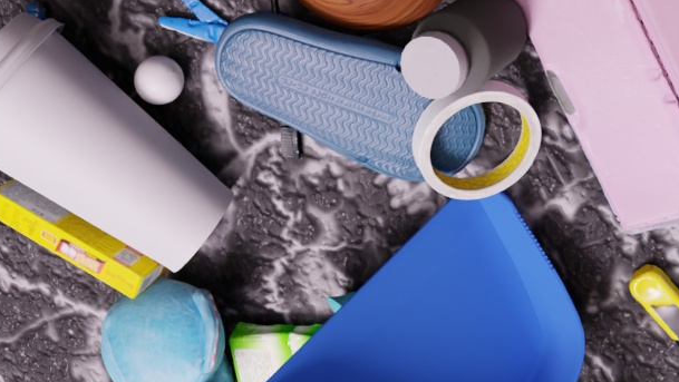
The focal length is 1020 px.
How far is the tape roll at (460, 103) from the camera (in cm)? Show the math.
Opposite edges: (412, 139), (542, 139)
Physical size across the view ~ 9.5 cm
Apparent size = 542 - 412 = 130 px
Distance from the camera = focal length * physical size / apparent size = 1020 * 9.5 / 130 = 74.5 cm
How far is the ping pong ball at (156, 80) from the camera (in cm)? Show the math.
Opposite edges: (133, 80), (185, 80)
Physical size across the view ~ 4.2 cm
Apparent size = 185 - 133 = 52 px
Distance from the camera = focal length * physical size / apparent size = 1020 * 4.2 / 52 = 82.4 cm
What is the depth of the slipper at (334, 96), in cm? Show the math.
Opposite edges: (223, 28), (474, 157)
Physical size across the view ~ 21.2 cm
Apparent size = sqrt((474 - 223)**2 + (157 - 28)**2) = 282 px
Distance from the camera = focal length * physical size / apparent size = 1020 * 21.2 / 282 = 76.7 cm
